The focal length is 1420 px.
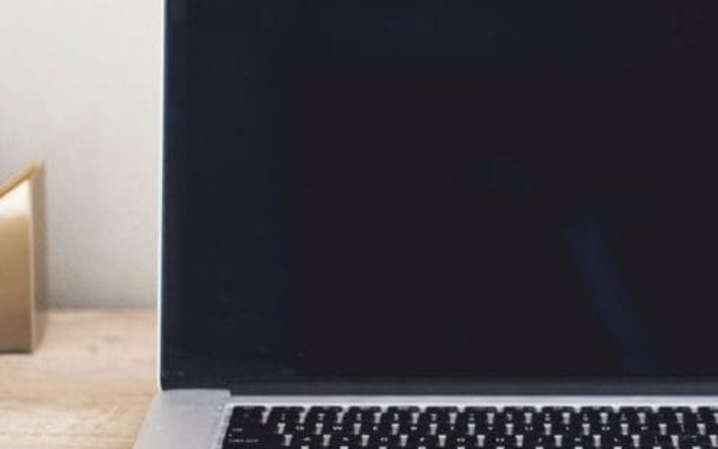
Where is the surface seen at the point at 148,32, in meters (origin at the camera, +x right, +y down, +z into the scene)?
(-0.18, -0.17, 1.25)

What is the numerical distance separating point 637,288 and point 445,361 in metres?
0.15

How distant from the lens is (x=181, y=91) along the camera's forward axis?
3.43 ft

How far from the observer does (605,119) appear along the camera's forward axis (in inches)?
39.8

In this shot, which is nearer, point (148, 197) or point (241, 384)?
point (241, 384)

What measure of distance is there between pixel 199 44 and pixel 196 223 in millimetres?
130

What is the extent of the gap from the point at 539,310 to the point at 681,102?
0.60 feet

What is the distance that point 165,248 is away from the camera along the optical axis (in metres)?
1.05

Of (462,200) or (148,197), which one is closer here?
(462,200)

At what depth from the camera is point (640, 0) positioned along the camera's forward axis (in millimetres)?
1007

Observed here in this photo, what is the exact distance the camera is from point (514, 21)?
102 centimetres

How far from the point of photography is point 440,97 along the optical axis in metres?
1.03

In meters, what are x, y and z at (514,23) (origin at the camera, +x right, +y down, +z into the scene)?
(0.11, -0.14, 1.02)

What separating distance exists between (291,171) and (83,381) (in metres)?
0.24

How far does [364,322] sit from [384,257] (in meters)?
0.05

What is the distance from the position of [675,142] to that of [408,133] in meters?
0.19

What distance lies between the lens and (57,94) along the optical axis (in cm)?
127

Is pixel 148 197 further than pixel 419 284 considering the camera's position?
Yes

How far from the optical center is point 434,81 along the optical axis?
1027mm

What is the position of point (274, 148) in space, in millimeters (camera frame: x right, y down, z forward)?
(-61, -55, 1042)

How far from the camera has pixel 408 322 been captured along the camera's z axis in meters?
1.04
